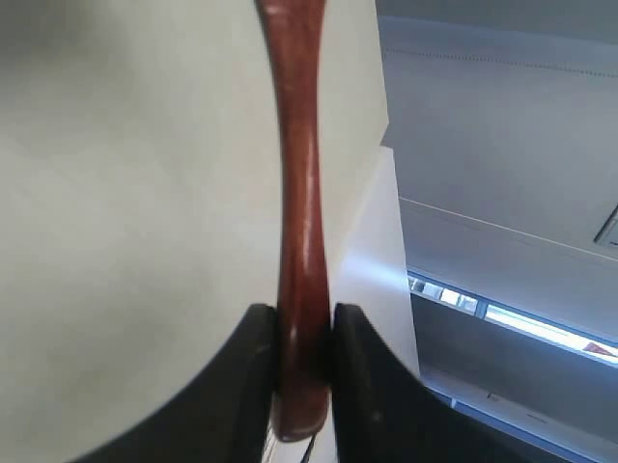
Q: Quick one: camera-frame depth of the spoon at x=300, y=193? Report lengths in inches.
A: Roughly 4.0 in.
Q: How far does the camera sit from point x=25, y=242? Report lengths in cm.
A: Roughly 19.0 cm.
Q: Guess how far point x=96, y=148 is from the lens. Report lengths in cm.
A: Roughly 20.9 cm.
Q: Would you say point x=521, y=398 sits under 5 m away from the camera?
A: Yep.
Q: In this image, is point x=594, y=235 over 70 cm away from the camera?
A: Yep.
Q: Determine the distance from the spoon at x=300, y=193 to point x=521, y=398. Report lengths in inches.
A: Roughly 125.9 in.
